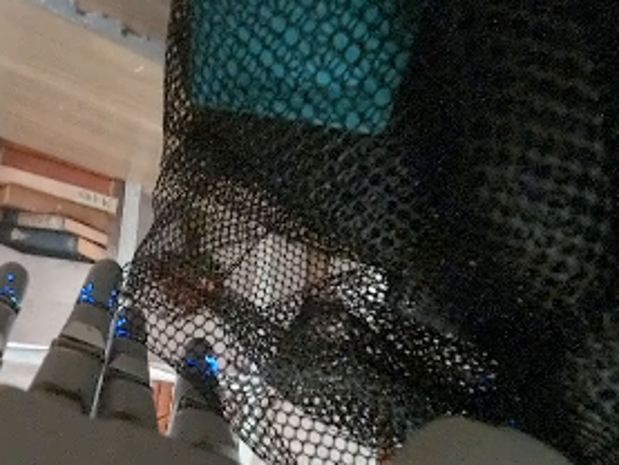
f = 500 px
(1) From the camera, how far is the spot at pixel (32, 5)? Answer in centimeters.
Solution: Depth: 24.0 cm.
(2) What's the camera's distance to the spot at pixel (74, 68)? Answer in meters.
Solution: Somewhere near 0.298 m.
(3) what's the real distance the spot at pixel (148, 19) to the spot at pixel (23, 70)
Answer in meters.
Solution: Around 0.122 m, point to point.
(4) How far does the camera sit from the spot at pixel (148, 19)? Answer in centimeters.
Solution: Around 24.7 cm.
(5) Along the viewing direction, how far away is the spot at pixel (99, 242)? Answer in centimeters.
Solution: It's 48.3 cm away.
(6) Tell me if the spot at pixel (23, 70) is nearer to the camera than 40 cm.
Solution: Yes
